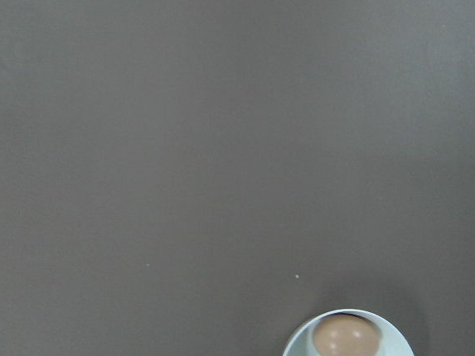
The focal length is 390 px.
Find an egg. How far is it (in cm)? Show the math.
Location: (346, 339)
Endpoints: (312, 333), (379, 346)
Size in the image = √((379 − 312)² + (346 − 333)²) = 68 px
Physical size ≈ 5.8 cm
Depth = focal length × physical size ÷ size in the image = 390 × 5.8 ÷ 68 = 33.3 cm
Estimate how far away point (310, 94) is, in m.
0.403
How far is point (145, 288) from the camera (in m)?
0.348
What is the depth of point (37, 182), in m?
0.353
